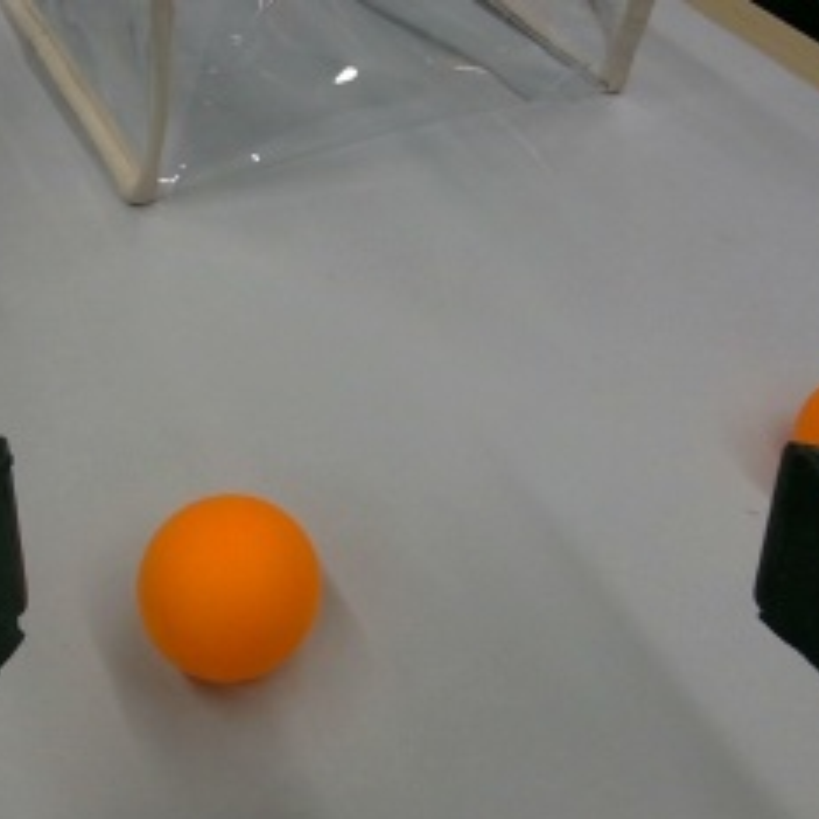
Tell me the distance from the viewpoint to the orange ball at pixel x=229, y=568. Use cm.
15.1 centimetres
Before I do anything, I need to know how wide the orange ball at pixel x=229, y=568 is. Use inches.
1.5 inches
